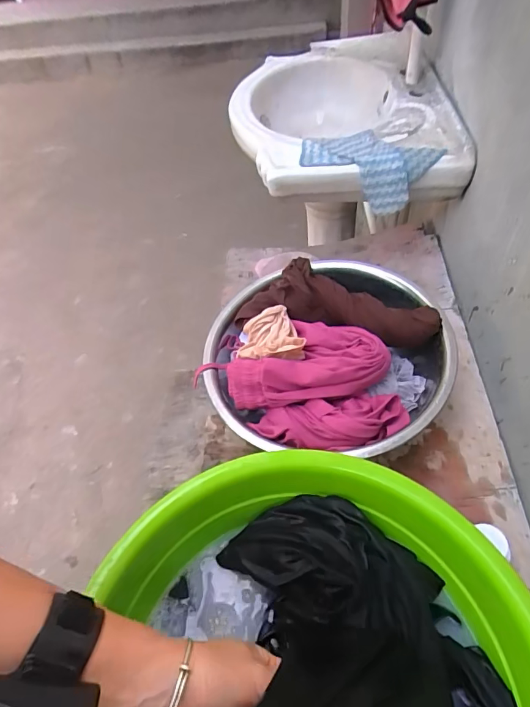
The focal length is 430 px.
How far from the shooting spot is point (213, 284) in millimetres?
1712

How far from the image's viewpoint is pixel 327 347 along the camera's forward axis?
0.625m

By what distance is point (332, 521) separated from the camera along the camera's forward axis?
459 mm

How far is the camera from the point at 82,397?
1451 mm

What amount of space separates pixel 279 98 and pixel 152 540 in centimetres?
98.4

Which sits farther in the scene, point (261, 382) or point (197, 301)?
point (197, 301)

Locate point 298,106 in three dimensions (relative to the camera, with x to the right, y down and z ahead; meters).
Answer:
(0.083, -0.602, 1.047)

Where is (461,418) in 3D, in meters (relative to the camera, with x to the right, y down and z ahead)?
(0.294, 0.098, 0.645)

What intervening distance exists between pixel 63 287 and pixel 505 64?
5.803 ft

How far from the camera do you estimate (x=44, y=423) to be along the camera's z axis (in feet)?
4.577

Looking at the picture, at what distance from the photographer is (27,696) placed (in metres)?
0.234

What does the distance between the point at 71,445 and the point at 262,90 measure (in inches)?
44.00

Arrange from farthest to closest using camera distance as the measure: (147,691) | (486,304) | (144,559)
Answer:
(486,304)
(144,559)
(147,691)

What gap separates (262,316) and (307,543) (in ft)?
1.085

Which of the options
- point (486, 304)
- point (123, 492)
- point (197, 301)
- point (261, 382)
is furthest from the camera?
point (197, 301)

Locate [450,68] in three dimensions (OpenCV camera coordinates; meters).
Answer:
(0.321, -0.493, 0.745)

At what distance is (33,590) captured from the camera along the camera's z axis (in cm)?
28.1

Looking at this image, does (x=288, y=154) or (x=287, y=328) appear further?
(x=288, y=154)

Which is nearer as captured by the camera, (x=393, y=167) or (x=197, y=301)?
(x=393, y=167)

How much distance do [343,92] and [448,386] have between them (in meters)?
0.810

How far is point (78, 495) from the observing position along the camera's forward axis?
123.5 centimetres

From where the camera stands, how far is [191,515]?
17.68 inches

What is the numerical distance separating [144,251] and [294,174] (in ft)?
4.749
